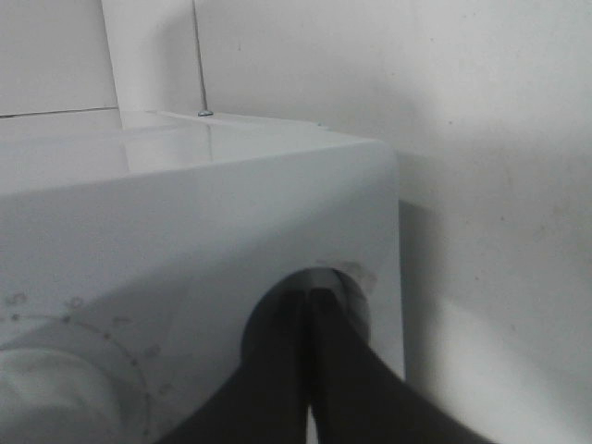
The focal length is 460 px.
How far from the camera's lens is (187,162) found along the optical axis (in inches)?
3.97

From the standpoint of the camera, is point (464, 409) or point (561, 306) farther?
point (464, 409)

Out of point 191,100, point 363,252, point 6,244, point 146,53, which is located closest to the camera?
point 6,244

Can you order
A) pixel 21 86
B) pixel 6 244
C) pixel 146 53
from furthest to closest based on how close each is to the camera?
pixel 21 86
pixel 146 53
pixel 6 244

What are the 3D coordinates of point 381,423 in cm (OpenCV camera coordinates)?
(1.2, 3.1, 6.5)

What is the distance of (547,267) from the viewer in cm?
10.1

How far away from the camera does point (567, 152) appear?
0.10 metres

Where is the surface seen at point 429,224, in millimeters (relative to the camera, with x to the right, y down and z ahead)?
(38, 6, 134)

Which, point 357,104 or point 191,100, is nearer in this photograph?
point 357,104

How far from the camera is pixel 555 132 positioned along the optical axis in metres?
0.10

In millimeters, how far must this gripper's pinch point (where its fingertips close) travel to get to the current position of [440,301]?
43

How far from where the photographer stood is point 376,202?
0.11 m

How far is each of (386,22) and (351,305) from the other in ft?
0.28

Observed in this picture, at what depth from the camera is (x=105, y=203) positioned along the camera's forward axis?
0.09 meters

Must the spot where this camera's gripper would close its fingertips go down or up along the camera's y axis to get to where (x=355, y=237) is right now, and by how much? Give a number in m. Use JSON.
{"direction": "up", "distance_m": 0.023}

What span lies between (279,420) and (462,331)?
0.254 feet

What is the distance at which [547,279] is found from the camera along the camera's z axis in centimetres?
10.2

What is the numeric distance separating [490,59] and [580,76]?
0.075ft

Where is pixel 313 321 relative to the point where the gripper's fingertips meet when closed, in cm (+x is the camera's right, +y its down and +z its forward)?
(0.3, -0.6, -2.0)

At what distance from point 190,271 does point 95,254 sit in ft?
0.06

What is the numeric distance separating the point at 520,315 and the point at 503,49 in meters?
0.06

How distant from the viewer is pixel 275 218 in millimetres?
103

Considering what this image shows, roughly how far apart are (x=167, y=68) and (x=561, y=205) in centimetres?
40.0

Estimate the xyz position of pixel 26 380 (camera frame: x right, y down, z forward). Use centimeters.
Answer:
(-4.4, 2.9, 7.6)

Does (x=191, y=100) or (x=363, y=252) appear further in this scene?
(x=191, y=100)

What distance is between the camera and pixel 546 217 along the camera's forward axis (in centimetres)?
10.0

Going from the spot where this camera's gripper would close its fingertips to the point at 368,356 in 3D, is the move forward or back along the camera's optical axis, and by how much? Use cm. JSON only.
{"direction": "back", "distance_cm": 3.3}
